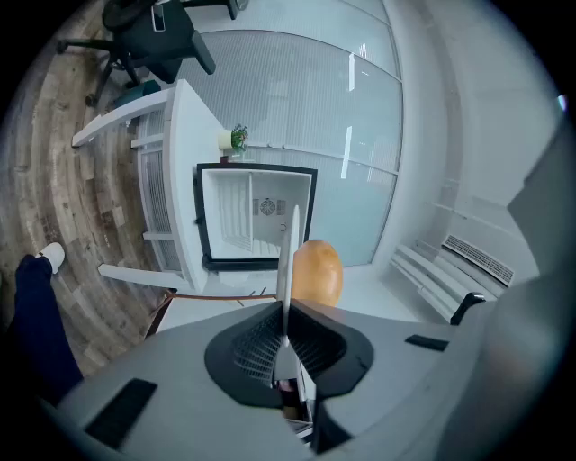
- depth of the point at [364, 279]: 155.8 cm.
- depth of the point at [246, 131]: 71.5 cm.
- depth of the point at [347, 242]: 129.3 cm.
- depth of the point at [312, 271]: 12.5 cm.
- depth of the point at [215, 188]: 54.6 cm.
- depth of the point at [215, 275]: 56.7 cm.
